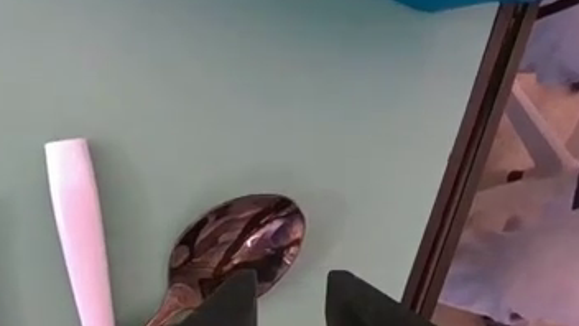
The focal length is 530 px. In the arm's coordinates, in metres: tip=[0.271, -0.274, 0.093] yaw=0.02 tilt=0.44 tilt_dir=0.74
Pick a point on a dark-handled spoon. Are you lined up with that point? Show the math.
Dark-handled spoon: at (226, 247)
Spot straight below the gripper: (194, 238)
Error right in the image: about 0.011 m
Error up in the image: about -0.003 m
Image right, in the arm's axes = (cos(yaw), sin(yaw)) = (cos(0.02), sin(0.02)) = (1.000, 0.020)
Image up, in the arm's axes = (-sin(yaw), cos(yaw)) = (-0.020, 1.000)
Move = error right * image right + error up * image up = 0.011 * (1.000, 0.020) + (-0.003) * (-0.020, 1.000) = (0.011, -0.003) m
Goal = tip + move = (0.271, -0.274) + (0.011, -0.003) = (0.282, -0.277) m
Length of the move = sqrt(0.011^2 + (-0.003)^2) = 0.011 m
Lined up (within 0.02 m)? 0.011 < 0.02, so yes
